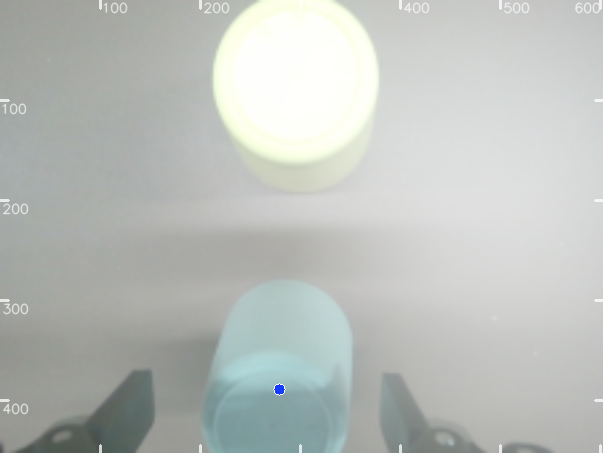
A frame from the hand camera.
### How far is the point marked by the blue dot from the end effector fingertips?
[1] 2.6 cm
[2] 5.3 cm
1

